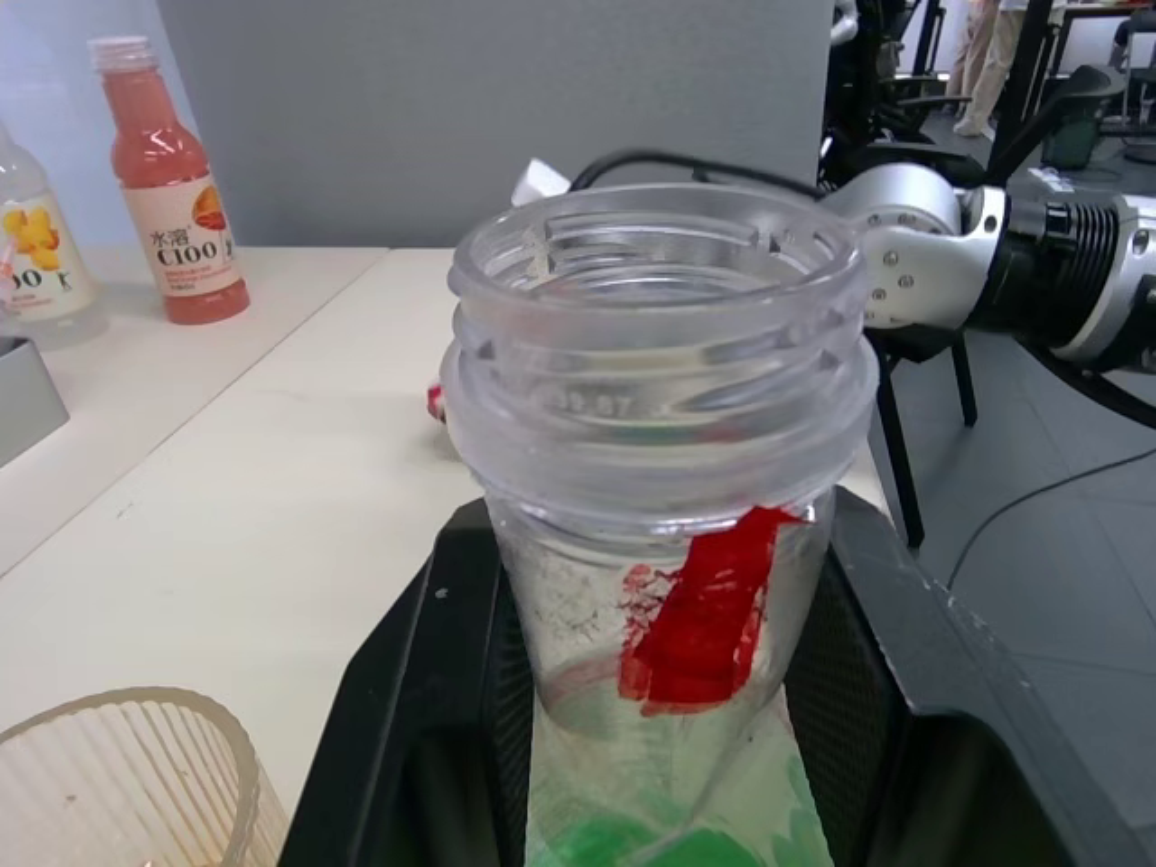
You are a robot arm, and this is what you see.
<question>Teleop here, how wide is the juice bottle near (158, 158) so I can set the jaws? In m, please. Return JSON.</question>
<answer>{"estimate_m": 0.061}</answer>
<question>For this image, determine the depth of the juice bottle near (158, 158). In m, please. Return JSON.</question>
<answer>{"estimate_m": 0.509}</answer>
